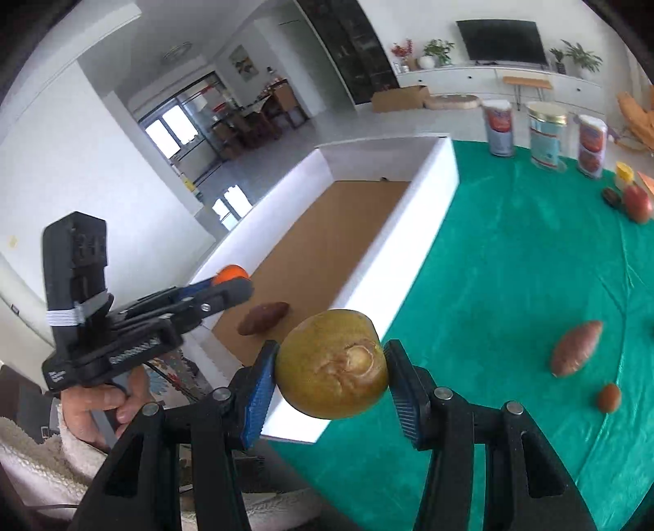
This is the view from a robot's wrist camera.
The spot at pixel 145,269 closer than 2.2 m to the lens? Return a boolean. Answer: True
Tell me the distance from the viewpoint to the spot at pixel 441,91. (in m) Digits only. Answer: 2.0
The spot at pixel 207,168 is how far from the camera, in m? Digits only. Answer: 4.2
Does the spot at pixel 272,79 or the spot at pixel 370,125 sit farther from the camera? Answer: spot at pixel 272,79
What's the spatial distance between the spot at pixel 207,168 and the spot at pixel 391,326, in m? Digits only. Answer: 5.2
